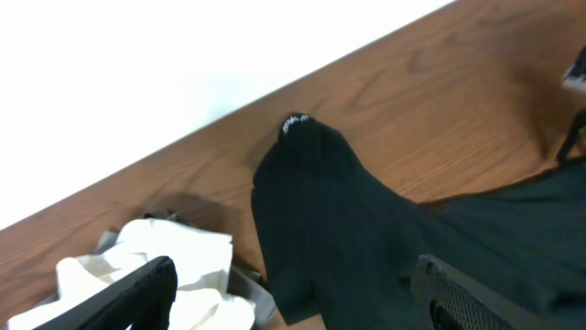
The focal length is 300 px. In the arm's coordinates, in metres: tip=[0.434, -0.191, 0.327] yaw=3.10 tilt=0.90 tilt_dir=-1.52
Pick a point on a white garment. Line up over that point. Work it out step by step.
White garment: pixel (206, 310)
Going straight down, the gripper lands at: (320, 295)
Error right in the image ≈ -0.114 m
Error up in the image ≈ -0.018 m
Image right, in the arm's axes = (cos(yaw), sin(yaw)) = (cos(3.10), sin(3.10)) = (-0.999, 0.042)
Image up, in the arm's axes = (-sin(yaw), cos(yaw)) = (-0.042, -0.999)
Move = error right * image right + error up * image up = -0.114 * (-0.999, 0.042) + (-0.018) * (-0.042, -0.999) = (0.115, 0.013) m
New position = tip + move = (0.434, -0.191) + (0.115, 0.013) = (0.549, -0.178) m
Length of the move = sqrt(0.115^2 + 0.013^2) = 0.116 m
Already lined up (within 0.02 m)? 0.116 >= 0.02, so no
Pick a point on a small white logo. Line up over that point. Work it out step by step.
Small white logo: pixel (291, 119)
Going straight down, the gripper lands at: (320, 295)
Error right in the image ≈ -0.041 m
Error up in the image ≈ 0.272 m
Image right, in the arm's axes = (cos(yaw), sin(yaw)) = (cos(3.10), sin(3.10)) = (-0.999, 0.042)
Image up, in the arm's axes = (-sin(yaw), cos(yaw)) = (-0.042, -0.999)
Move = error right * image right + error up * image up = -0.041 * (-0.999, 0.042) + 0.272 * (-0.042, -0.999) = (0.030, -0.273) m
New position = tip + move = (0.434, -0.191) + (0.030, -0.273) = (0.464, -0.464) m
Length of the move = sqrt(0.030^2 + (-0.273)^2) = 0.275 m
Already lined up (within 0.02 m)? 0.275 >= 0.02, so no
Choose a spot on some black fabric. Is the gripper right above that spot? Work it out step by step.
Black fabric: pixel (346, 235)
Going straight down, the gripper lands at: (320, 295)
Error right in the image ≈ 0.039 m
Error up in the image ≈ 0.080 m
Image right, in the arm's axes = (cos(yaw), sin(yaw)) = (cos(3.10), sin(3.10)) = (-0.999, 0.042)
Image up, in the arm's axes = (-sin(yaw), cos(yaw)) = (-0.042, -0.999)
Move = error right * image right + error up * image up = 0.039 * (-0.999, 0.042) + 0.080 * (-0.042, -0.999) = (-0.042, -0.078) m
New position = tip + move = (0.434, -0.191) + (-0.042, -0.078) = (0.392, -0.269) m
Length of the move = sqrt((-0.042)^2 + (-0.078)^2) = 0.089 m
Lined up (within 0.02 m)? 0.089 >= 0.02, so no
